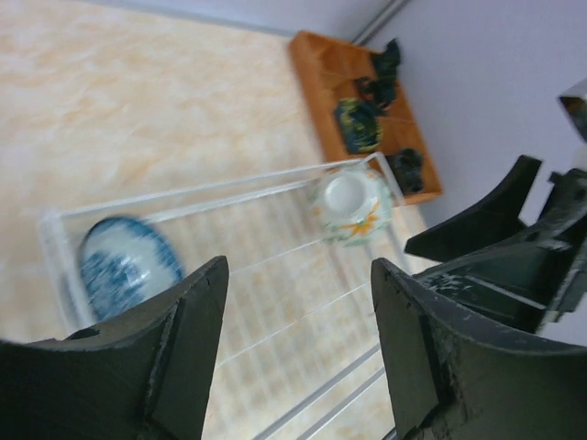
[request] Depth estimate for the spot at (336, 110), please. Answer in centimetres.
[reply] 62 centimetres
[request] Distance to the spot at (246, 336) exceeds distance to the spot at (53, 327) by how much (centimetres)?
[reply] 11 centimetres
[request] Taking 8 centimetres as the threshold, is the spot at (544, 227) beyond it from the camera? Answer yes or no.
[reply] yes
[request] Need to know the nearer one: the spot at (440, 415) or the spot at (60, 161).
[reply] the spot at (440, 415)
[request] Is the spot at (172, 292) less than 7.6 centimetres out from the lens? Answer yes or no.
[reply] no
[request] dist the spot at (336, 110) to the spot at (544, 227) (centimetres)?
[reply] 46 centimetres
